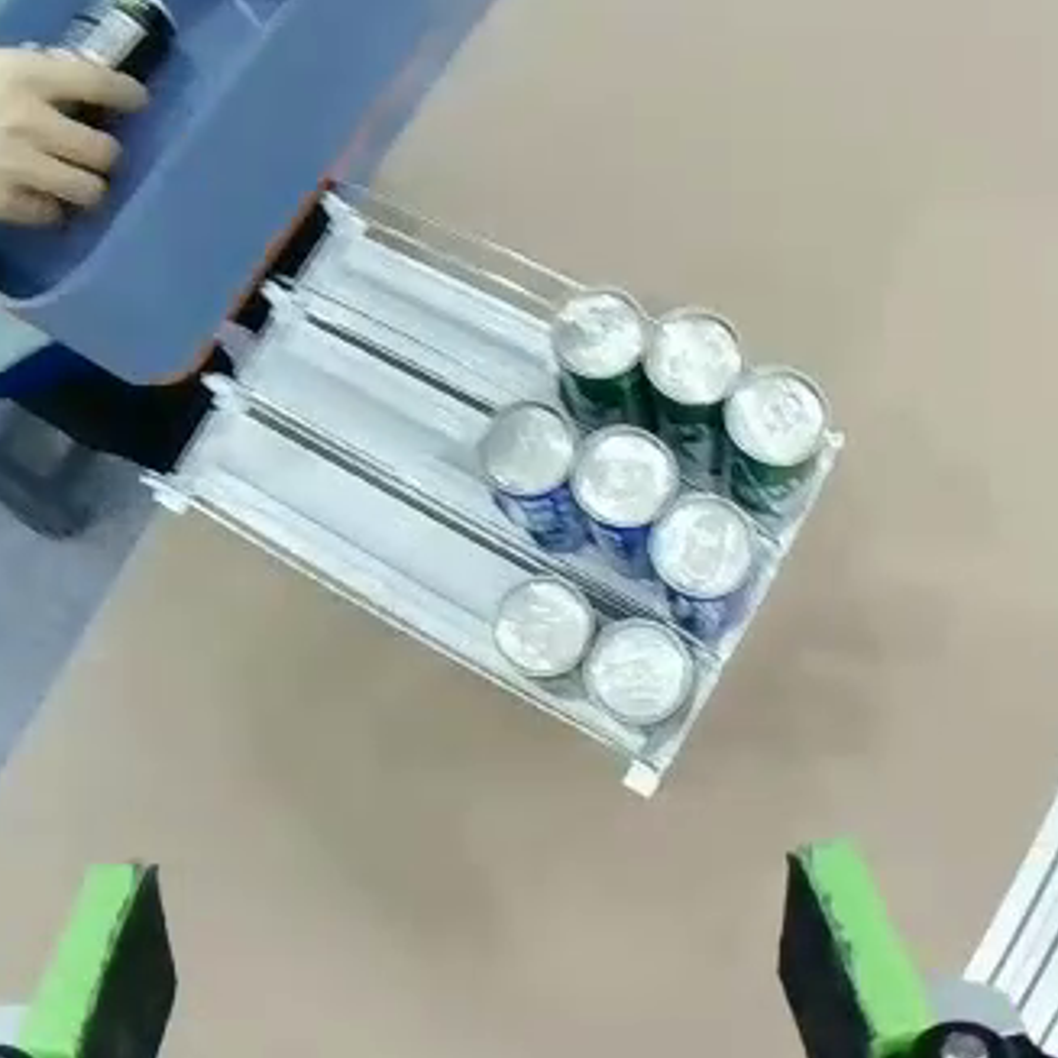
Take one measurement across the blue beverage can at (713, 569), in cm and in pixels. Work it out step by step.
Physical size ≈ 4.9 cm
Edges: (655, 569), (755, 569)
Size in pixels = 755 - 655 = 100 px
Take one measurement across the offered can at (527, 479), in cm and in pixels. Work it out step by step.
Physical size ≈ 4.1 cm
Edges: (488, 484), (569, 474)
Size in pixels = √((569 - 488)² + (484 - 474)²) = 82 px
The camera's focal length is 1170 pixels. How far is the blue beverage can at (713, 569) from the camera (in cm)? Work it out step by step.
Distance from the camera = focal length · physical size / size in pixels = 1170 · 4.9 / 100 = 57.3 cm
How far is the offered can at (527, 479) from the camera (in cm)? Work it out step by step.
Distance from the camera = focal length · physical size / size in pixels = 1170 · 4.1 / 82 = 58.5 cm
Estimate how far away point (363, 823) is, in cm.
70.2
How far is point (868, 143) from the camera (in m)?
0.755
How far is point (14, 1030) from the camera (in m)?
0.102
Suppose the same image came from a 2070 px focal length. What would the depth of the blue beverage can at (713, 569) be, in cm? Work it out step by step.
Distance from the camera = focal length · physical size / size in pixels = 2070 · 4.9 / 100 = 101.4 cm
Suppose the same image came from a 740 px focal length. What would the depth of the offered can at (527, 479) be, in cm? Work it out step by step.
Distance from the camera = focal length · physical size / size in pixels = 740 · 4.1 / 82 = 37.0 cm
